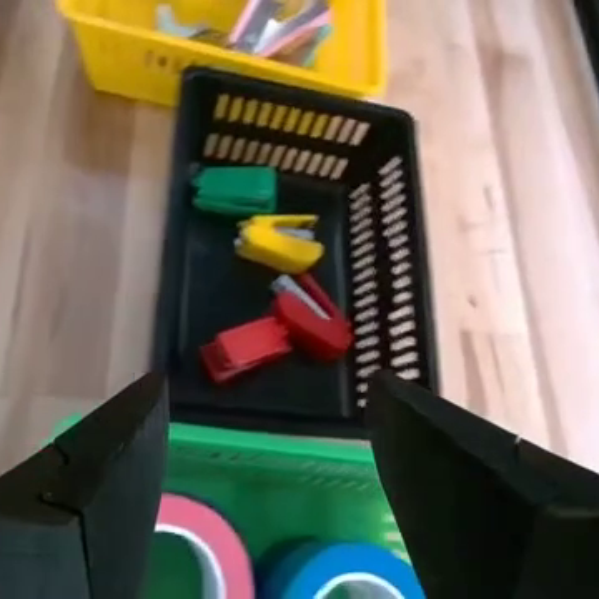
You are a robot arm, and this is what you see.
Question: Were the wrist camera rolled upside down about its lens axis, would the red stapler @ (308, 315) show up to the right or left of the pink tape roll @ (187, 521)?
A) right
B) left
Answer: B) left

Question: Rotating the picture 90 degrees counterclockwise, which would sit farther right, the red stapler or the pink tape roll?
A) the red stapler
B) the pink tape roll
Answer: B) the pink tape roll

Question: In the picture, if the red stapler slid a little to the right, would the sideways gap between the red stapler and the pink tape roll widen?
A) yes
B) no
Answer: A) yes

